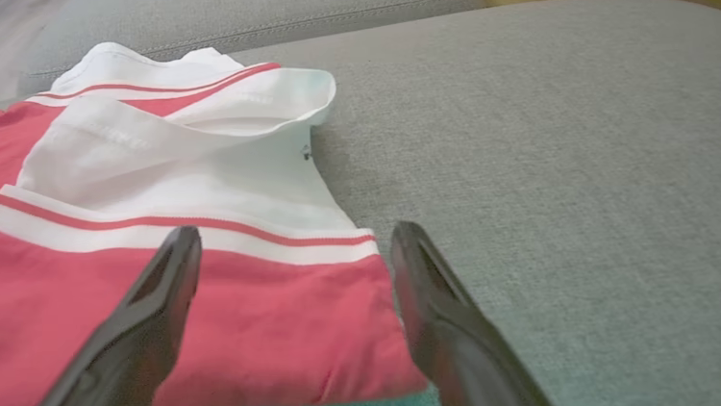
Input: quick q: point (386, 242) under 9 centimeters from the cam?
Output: no
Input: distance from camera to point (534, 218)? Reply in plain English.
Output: Approximately 18.1 centimeters.
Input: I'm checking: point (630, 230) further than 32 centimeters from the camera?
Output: no
